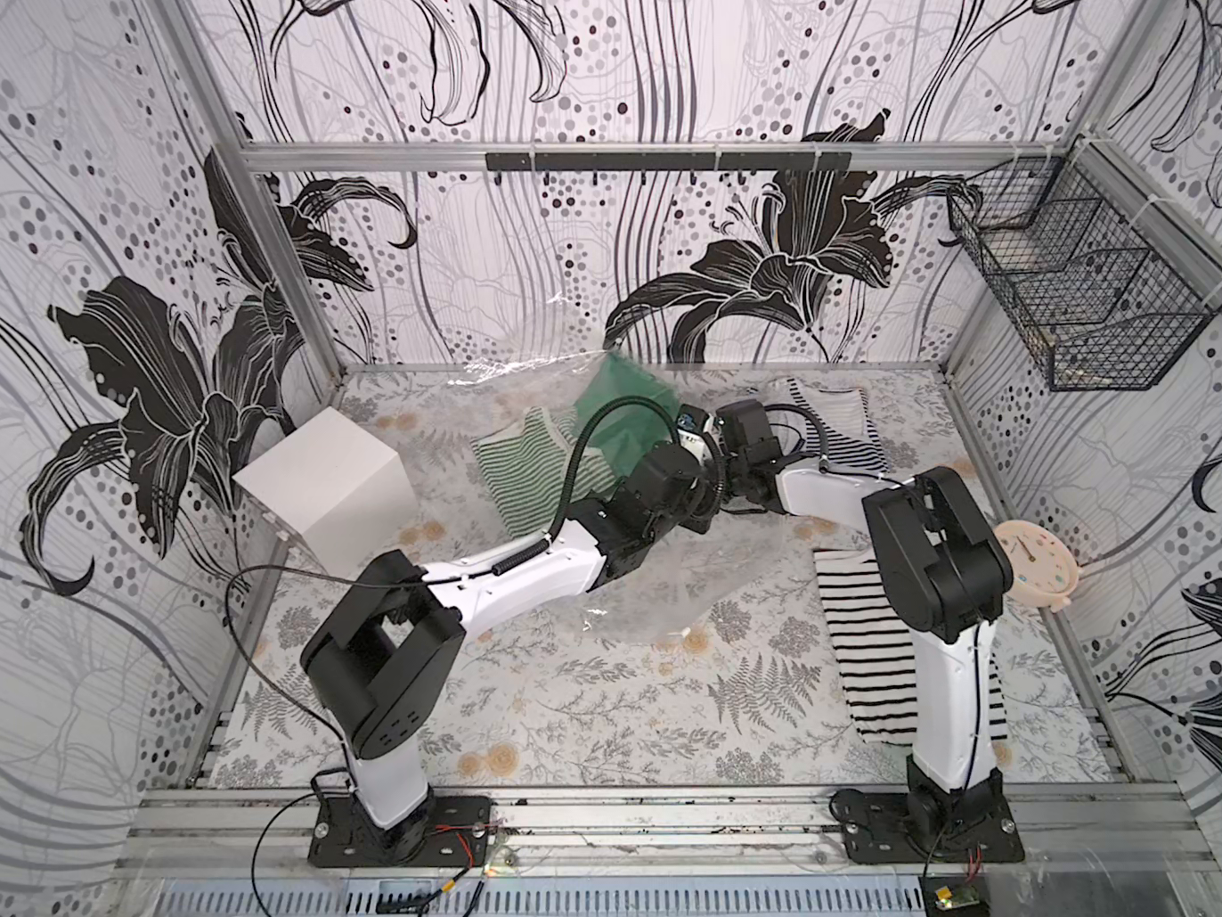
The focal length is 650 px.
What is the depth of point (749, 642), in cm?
89.5
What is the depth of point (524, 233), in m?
1.062
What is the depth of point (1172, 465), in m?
0.793
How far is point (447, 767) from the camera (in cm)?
80.4
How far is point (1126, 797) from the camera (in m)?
0.782
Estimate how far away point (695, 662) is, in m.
0.883
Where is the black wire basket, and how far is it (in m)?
(1097, 269), 0.910 m
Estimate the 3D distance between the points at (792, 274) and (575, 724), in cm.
79.7
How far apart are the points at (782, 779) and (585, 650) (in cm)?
29.0
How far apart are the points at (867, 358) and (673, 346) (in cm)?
38.0
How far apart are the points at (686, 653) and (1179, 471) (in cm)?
64.4
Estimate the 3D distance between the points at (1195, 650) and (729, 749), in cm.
55.6
